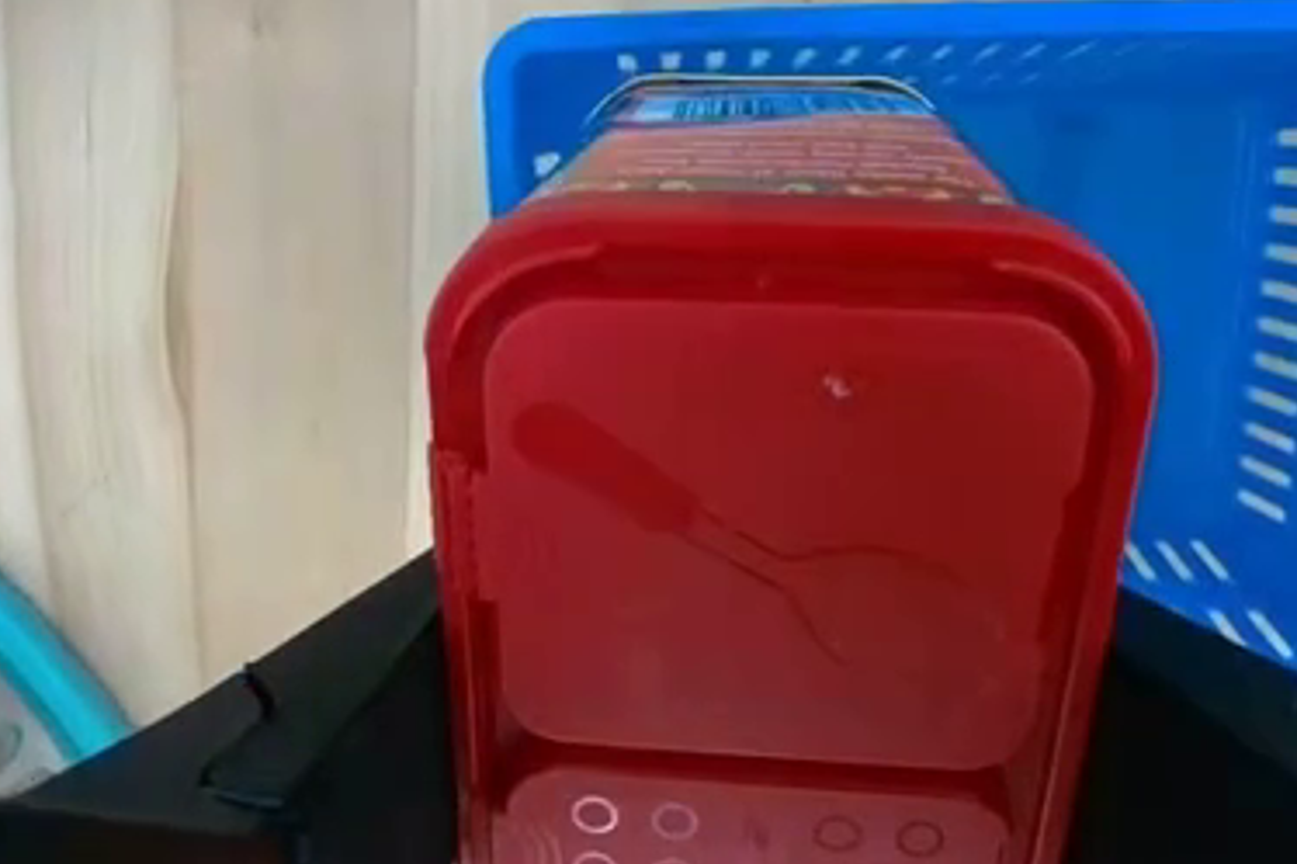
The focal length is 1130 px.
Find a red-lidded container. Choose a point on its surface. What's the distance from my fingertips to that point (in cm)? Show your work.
Where the fingertips would meet: at (732, 585), depth ≈ 11.0 cm
Red-lidded container: at (792, 362), depth ≈ 7.0 cm
Forward = object depth − fingertip depth = 7.0 − 11.0 = -4.0 cm
Right of the fingertips ≈ 0.0 cm
Down from the fingertips ≈ -2.1 cm
Distance = √(forward² + right² + down²) = √((-4.0)² + 0.0² + (-2.1)²) = 4.5 cm
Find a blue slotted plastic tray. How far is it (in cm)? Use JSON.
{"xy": [1284, 147], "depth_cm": 20.6}
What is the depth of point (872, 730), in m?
0.079
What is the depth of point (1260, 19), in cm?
15.6
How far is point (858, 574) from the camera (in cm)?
7.5
